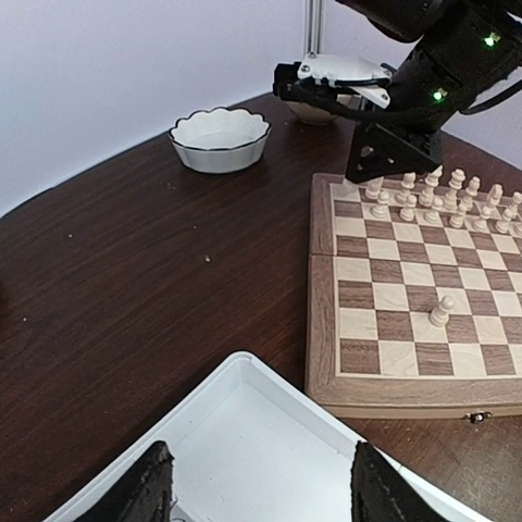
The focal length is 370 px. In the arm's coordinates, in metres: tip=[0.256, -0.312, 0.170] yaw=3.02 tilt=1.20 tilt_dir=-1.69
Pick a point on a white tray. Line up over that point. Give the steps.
White tray: pixel (260, 454)
Going straight down, the gripper lands at: (263, 519)
Offset right in the picture ≈ -0.003 m
Offset up in the picture ≈ 0.047 m
Picture right, in the arm's axes = (cos(yaw), sin(yaw)) = (cos(3.02), sin(3.02)) = (-0.993, 0.121)
Picture up, in the arm's axes = (-sin(yaw), cos(yaw)) = (-0.121, -0.993)
Move = offset right × picture right + offset up × picture up = -0.003 × (-0.993, 0.121) + 0.047 × (-0.121, -0.993) = (-0.003, -0.047) m
Goal = tip + move = (0.256, -0.312) + (-0.003, -0.047) = (0.253, -0.359) m
Length of the move = √((-0.003)² + (-0.047)²) = 0.047 m
Lined up already (within 0.02 m)? 0.047 ≥ 0.02, so no
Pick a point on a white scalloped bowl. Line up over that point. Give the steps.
White scalloped bowl: pixel (219, 151)
Going straight down, the gripper lands at: (263, 519)
Offset right in the picture ≈ -0.056 m
Offset up in the picture ≈ 0.380 m
Picture right, in the arm's axes = (cos(yaw), sin(yaw)) = (cos(3.02), sin(3.02)) = (-0.993, 0.121)
Picture up, in the arm's axes = (-sin(yaw), cos(yaw)) = (-0.121, -0.993)
Move = offset right × picture right + offset up × picture up = -0.056 × (-0.993, 0.121) + 0.380 × (-0.121, -0.993) = (0.010, -0.384) m
Goal = tip + move = (0.256, -0.312) + (0.010, -0.384) = (0.266, -0.696) m
Length of the move = √(0.010² + (-0.384)²) = 0.384 m
Lined up already (within 0.02 m)? 0.384 ≥ 0.02, so no
